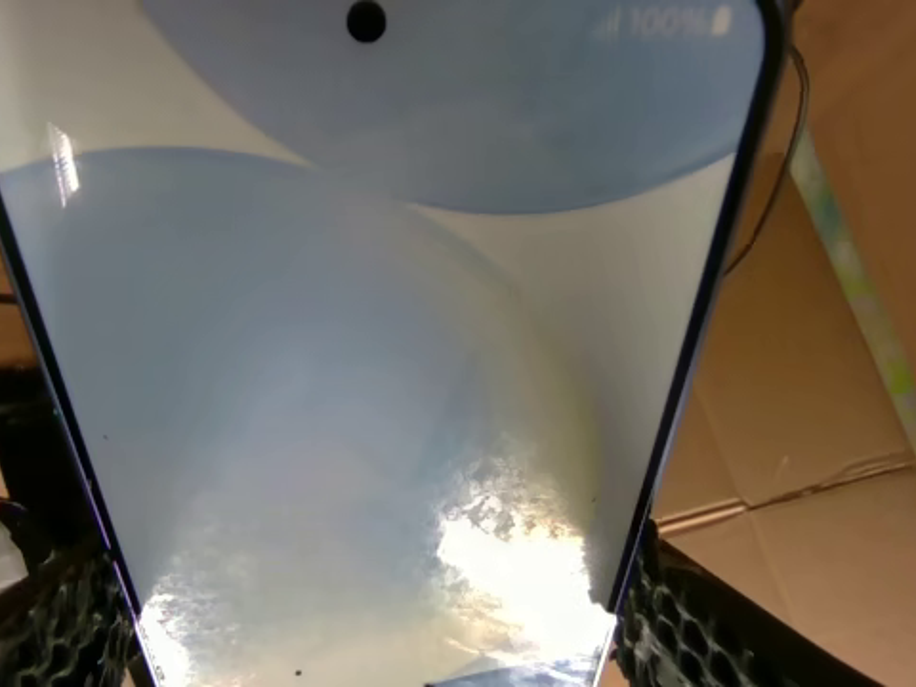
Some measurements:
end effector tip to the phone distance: 0.058 m.
